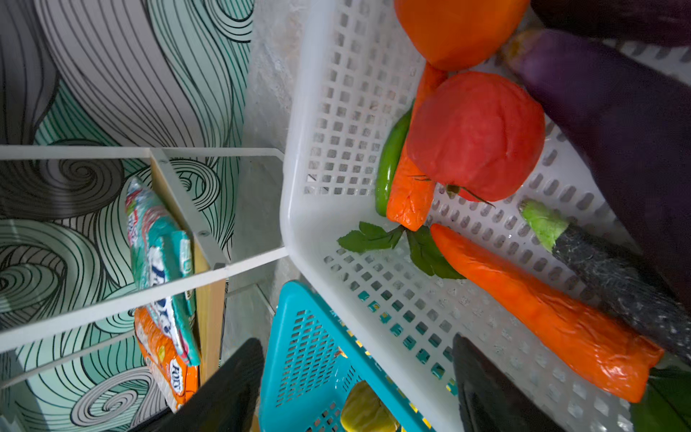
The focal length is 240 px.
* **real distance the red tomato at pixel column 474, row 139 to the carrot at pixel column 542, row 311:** 10.7cm
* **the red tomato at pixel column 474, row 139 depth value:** 12.3cm
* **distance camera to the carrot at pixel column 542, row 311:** 14.7cm
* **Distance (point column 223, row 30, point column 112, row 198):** 32.7cm
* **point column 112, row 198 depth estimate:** 41.7cm
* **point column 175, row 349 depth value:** 24.5cm
